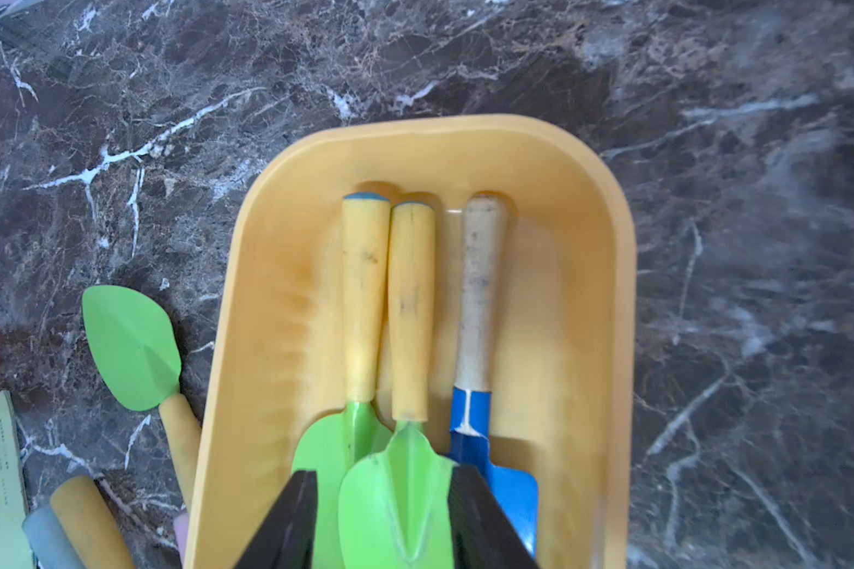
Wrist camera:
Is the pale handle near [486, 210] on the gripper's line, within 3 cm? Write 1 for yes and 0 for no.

0

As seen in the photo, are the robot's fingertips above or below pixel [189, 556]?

above

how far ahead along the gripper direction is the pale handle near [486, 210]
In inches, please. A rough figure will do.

approximately 4 in

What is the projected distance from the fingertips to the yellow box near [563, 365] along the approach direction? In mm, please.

approximately 75 mm

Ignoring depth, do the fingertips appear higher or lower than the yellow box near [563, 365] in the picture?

lower

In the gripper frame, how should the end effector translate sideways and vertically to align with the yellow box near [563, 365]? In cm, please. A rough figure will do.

right by 9 cm; down by 2 cm

